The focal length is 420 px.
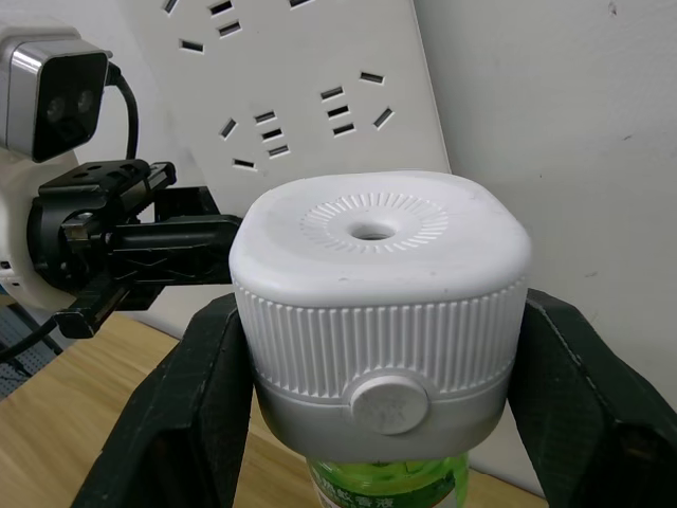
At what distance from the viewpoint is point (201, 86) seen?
134 millimetres

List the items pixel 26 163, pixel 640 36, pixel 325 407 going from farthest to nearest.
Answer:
pixel 26 163 > pixel 640 36 > pixel 325 407

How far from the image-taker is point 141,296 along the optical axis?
0.164m

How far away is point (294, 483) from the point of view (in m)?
0.328

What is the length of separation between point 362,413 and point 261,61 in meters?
0.111

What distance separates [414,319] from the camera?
6.5 cm

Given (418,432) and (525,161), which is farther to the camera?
(525,161)

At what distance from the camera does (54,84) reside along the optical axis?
0.421ft

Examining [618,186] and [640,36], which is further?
[618,186]

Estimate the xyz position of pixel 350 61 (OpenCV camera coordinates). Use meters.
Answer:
(0.004, -0.062, 0.134)

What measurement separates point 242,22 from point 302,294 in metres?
0.099

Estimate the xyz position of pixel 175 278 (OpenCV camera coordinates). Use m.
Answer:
(-0.062, 0.010, 0.156)

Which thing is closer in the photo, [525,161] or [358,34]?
[358,34]

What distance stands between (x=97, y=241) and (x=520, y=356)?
0.138 metres

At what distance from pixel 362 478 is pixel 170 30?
13.2cm

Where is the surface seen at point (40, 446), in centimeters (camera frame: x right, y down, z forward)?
(-30.9, 20.1, 42.3)

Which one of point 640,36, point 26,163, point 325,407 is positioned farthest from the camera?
point 26,163

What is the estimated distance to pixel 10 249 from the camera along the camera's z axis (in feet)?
0.469

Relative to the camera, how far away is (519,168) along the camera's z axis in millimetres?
166

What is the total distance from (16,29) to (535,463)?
17.7 centimetres

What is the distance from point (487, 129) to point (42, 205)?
0.170m

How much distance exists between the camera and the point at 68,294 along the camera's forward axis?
0.521 ft

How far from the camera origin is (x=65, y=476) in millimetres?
383
